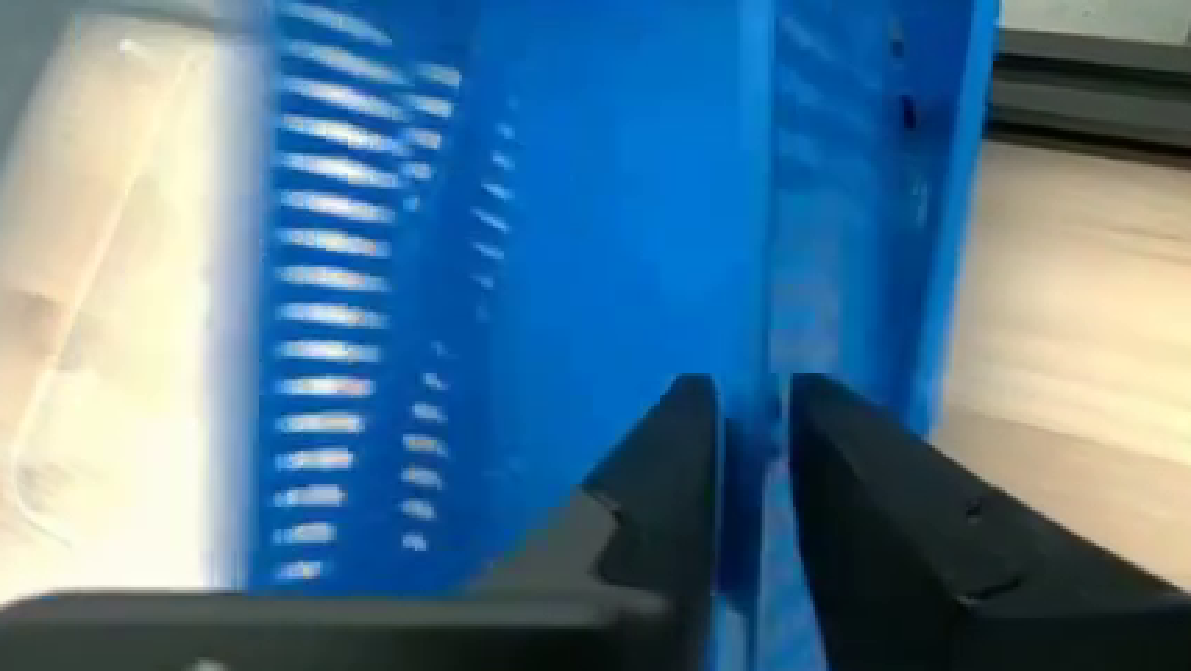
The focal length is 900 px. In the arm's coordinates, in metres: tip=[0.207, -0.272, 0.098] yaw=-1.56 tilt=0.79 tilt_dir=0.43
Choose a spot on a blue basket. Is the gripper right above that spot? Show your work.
Blue basket: at (580, 168)
Where the gripper would land: (883, 485)
Offset right in the picture ≈ -0.051 m
Offset up in the picture ≈ 0.064 m
Picture right, in the arm's axes = (cos(yaw), sin(yaw)) = (cos(-1.56), sin(-1.56)) = (0.011, -1.000)
Picture up, in the arm's axes = (-sin(yaw), cos(yaw)) = (1.000, 0.011)
Move = offset right × picture right + offset up × picture up = -0.051 × (0.011, -1.000) + 0.064 × (1.000, 0.011) = (0.063, 0.052) m
Goal = tip + move = (0.207, -0.272) + (0.063, 0.052) = (0.270, -0.220) m
Distance to move = √(0.063² + 0.052²) = 0.082 m
Lined up (within 0.02 m)? 0.082 ≥ 0.02, so no
